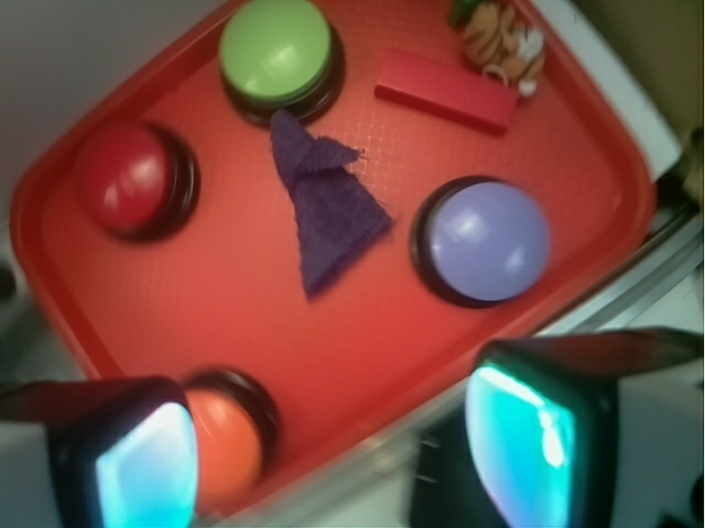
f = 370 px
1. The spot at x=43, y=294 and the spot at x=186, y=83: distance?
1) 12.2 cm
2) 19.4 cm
2
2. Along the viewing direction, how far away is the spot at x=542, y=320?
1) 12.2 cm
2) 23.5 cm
2
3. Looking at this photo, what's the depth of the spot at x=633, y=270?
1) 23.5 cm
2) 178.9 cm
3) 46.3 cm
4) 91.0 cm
1
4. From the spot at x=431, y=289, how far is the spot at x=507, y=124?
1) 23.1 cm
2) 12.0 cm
2
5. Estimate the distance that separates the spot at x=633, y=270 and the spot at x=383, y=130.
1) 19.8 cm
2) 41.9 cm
1
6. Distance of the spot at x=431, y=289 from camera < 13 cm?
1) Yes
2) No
2
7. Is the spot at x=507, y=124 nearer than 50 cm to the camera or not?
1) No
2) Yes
2
